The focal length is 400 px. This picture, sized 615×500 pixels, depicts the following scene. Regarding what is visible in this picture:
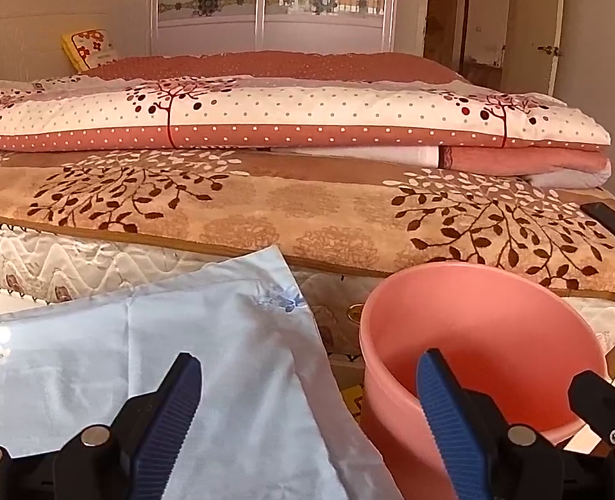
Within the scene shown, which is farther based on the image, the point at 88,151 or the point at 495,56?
the point at 495,56

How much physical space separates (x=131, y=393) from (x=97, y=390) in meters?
0.03

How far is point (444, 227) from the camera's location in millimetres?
507

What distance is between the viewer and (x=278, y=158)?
0.68 metres

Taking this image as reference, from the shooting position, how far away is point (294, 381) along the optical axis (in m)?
0.28

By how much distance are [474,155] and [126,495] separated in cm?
72.0

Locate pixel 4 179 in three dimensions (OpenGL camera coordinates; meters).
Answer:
(-0.632, 0.149, -0.635)

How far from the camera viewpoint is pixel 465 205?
550 mm

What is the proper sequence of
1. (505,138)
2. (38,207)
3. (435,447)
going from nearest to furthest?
(435,447)
(38,207)
(505,138)

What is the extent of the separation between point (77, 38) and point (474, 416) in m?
2.19

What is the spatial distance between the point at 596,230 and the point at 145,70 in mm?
1640

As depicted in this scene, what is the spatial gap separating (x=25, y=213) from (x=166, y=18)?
2568 mm

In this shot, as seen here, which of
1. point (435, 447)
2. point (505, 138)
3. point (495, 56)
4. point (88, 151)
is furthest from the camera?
point (495, 56)

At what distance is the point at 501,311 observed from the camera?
0.39 m

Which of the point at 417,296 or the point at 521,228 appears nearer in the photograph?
the point at 417,296

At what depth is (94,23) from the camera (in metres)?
1.73

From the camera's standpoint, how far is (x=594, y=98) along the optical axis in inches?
65.20

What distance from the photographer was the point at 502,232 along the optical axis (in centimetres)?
50.1

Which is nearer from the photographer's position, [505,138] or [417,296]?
[417,296]

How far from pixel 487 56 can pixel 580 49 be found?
138.6cm

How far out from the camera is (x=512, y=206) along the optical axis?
22.01 inches

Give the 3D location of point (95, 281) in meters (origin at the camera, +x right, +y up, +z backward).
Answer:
(-0.350, -0.051, -0.587)

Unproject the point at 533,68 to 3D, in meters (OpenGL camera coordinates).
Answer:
(1.628, 1.311, -2.298)
